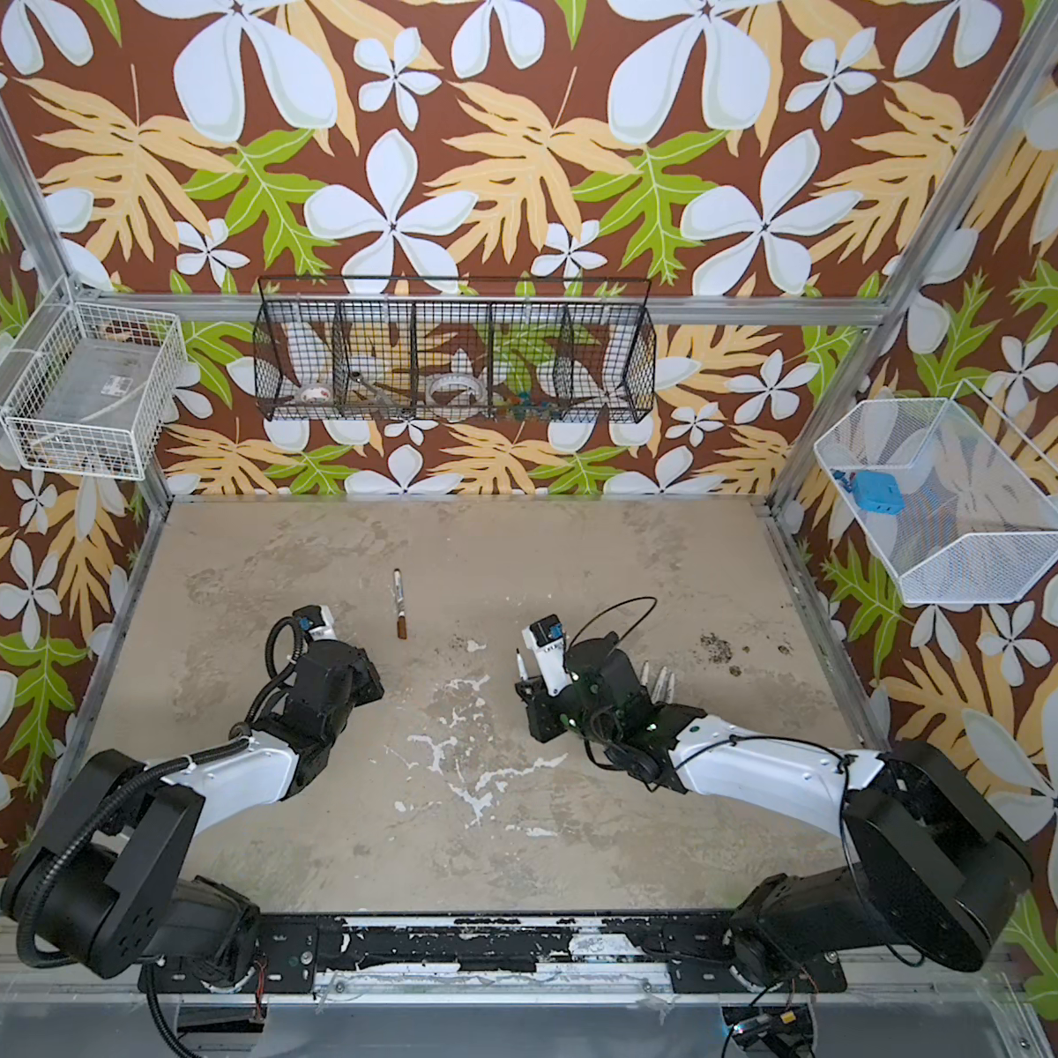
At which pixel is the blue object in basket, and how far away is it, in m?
(876, 491), 0.873 m
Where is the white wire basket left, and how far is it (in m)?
(91, 391), 0.869 m
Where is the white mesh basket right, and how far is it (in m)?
(984, 518), 0.787 m
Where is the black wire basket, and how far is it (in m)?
(416, 347), 0.983 m
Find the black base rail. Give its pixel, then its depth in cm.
(607, 954), 76.7 cm
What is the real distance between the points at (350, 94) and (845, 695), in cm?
107.5
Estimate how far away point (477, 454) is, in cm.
118.0
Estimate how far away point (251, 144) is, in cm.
79.4
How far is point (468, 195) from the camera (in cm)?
83.7
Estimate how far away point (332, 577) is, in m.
1.114
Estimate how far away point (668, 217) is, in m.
0.860
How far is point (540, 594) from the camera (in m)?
1.086
